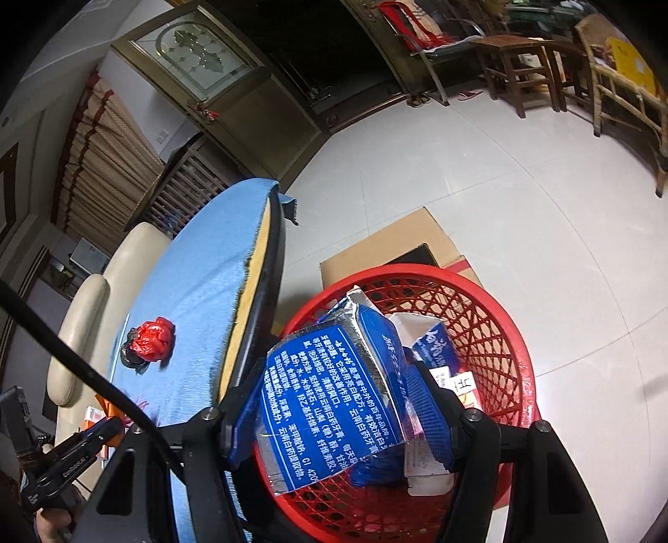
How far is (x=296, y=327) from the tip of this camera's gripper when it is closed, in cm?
13.4

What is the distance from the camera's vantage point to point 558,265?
59.9 centimetres

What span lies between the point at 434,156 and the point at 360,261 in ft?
3.75

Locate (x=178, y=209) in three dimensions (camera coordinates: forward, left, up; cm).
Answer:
(203.0, 153.6, 81.8)

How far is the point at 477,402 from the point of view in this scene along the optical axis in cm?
20.1

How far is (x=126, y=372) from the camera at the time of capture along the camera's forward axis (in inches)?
17.26

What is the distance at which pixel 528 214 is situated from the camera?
0.74m

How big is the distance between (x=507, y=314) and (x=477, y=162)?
1.22 meters

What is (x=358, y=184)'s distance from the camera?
56.76 inches

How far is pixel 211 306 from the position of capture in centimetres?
28.9

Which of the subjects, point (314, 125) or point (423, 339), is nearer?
point (423, 339)

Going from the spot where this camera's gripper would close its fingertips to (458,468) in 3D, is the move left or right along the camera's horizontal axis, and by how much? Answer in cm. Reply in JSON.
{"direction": "right", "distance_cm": 3.6}

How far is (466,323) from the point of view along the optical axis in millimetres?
208

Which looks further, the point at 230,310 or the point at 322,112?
the point at 322,112

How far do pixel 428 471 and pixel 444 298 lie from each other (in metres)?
0.16

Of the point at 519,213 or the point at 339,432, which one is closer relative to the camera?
the point at 339,432

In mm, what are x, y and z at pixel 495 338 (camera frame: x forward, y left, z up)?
(164, -117, -33)

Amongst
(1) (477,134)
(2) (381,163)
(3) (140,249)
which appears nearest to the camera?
(3) (140,249)

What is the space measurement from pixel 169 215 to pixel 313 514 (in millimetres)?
2708

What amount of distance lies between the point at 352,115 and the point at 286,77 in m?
0.83

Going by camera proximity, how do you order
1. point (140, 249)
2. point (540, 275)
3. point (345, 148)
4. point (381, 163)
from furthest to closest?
point (345, 148), point (381, 163), point (140, 249), point (540, 275)

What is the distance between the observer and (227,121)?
1.44m

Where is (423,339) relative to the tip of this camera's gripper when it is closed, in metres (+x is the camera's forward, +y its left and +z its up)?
(0.090, -0.075, -0.004)

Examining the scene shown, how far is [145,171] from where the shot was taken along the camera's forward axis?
219.0cm

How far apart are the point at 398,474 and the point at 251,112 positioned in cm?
220.1

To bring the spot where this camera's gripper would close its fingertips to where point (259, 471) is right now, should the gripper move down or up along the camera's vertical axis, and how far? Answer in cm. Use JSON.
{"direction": "down", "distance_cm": 12.4}

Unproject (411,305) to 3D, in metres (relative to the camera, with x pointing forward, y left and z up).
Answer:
(0.246, -0.073, -0.011)
